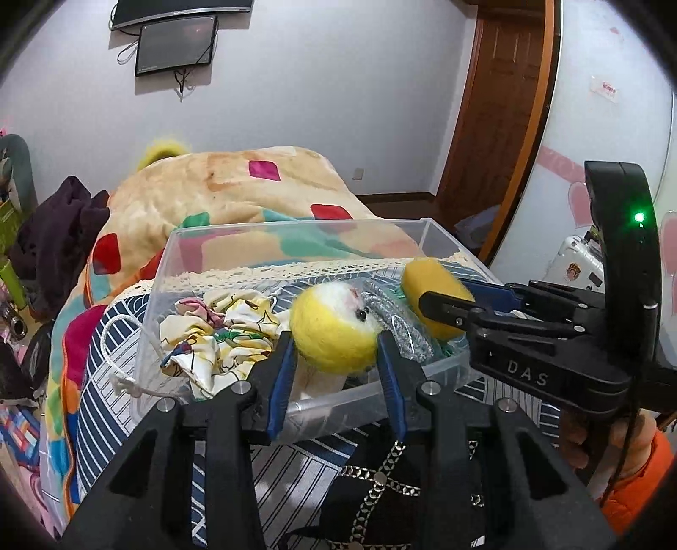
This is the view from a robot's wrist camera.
**What depth would a depth sensor at the camera report for the colourful blanket @ (x=237, y=186) in meters?**
Somewhere near 0.548 meters.

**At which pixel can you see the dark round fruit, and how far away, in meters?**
I can't find the dark round fruit in this picture.

